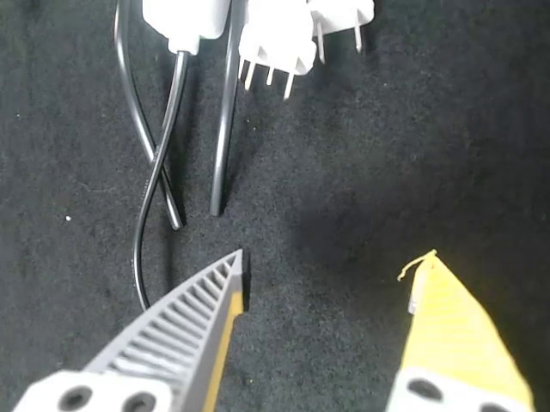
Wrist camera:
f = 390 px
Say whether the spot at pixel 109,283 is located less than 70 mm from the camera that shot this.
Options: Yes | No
No
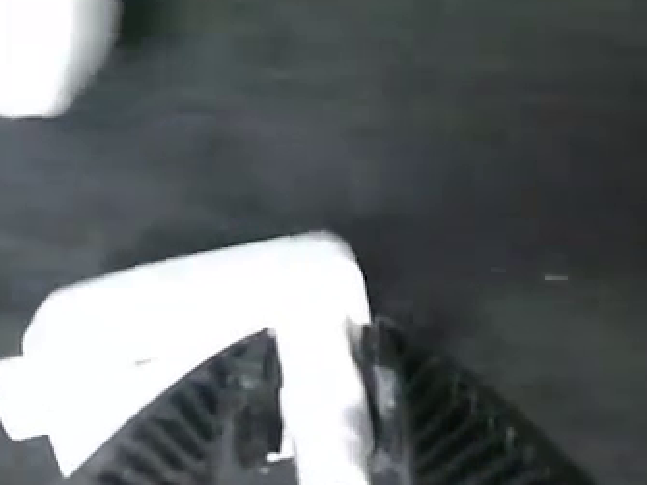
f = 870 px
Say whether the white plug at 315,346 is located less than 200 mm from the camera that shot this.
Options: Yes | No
Yes
